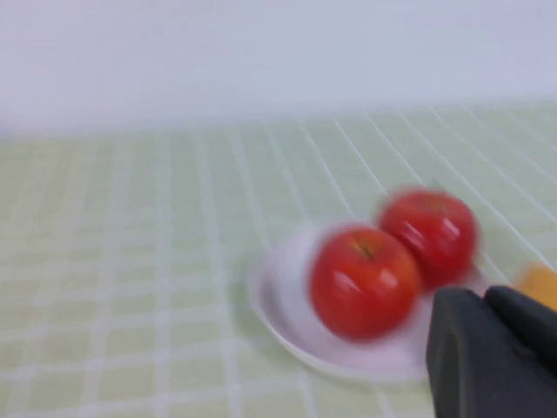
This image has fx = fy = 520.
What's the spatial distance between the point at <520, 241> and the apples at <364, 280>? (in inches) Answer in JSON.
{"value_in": 9.4}
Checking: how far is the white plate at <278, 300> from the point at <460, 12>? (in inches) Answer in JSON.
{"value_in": 20.8}
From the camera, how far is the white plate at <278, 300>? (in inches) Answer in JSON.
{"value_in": 17.2}
